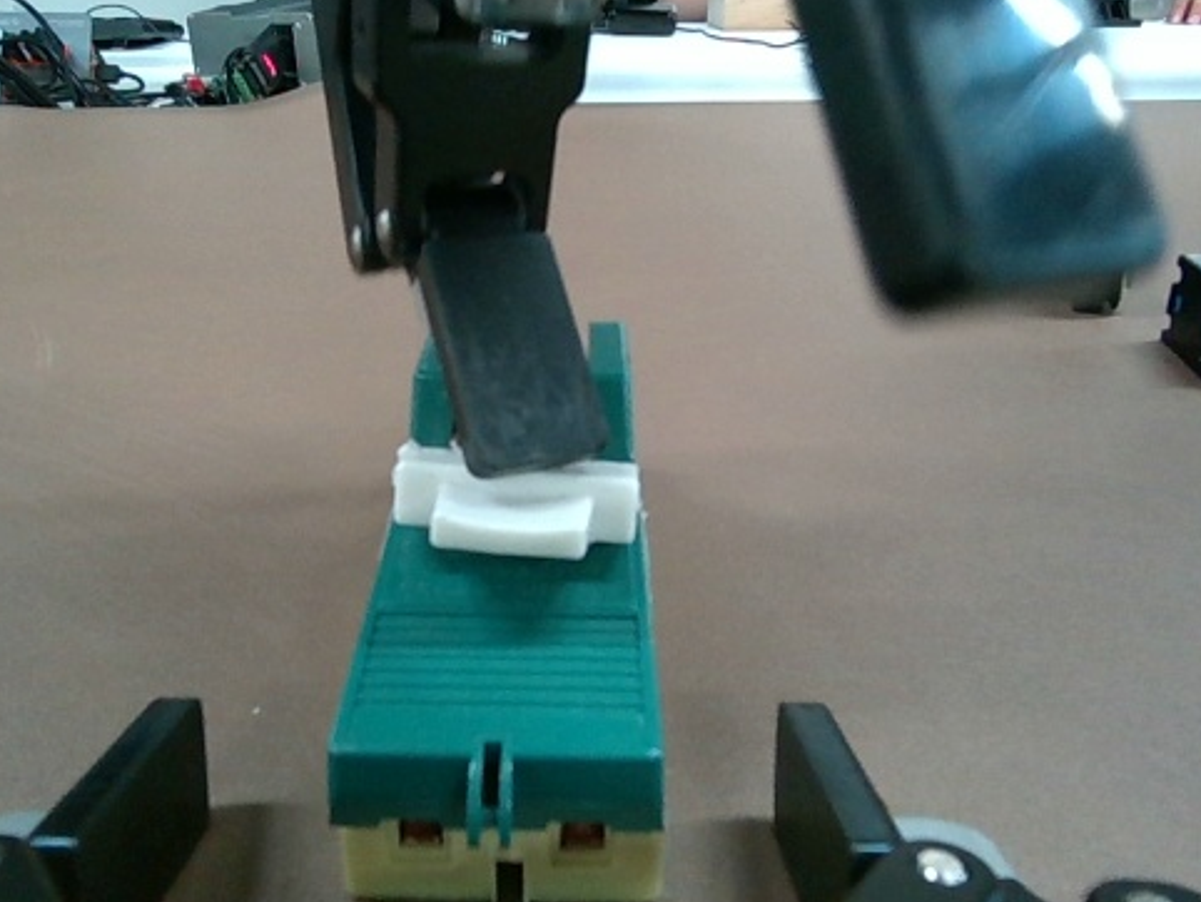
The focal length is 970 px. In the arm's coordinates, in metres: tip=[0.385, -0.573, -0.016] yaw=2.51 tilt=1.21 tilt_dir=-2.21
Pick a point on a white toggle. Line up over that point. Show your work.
White toggle: at (514, 504)
Going straight down, the gripper lands at: (492, 759)
Gap right in the picture ≈ 0.004 m
Gap up in the picture ≈ 0.013 m
Picture right, in the arm's axes = (cos(yaw), sin(yaw)) = (cos(2.51), sin(2.51)) = (-0.807, 0.590)
Picture up, in the arm's axes = (-sin(yaw), cos(yaw)) = (-0.590, -0.807)
Move = gap right × picture right + gap up × picture up = 0.004 × (-0.807, 0.590) + 0.013 × (-0.590, -0.807) = (-0.011, -0.008) m
Goal = tip + move = (0.385, -0.573) + (-0.011, -0.008) = (0.374, -0.581) m
Length of the move = √((-0.011)² + (-0.008)²) = 0.014 m
Already lined up (within 0.02 m)? 0.014 < 0.02, so yes
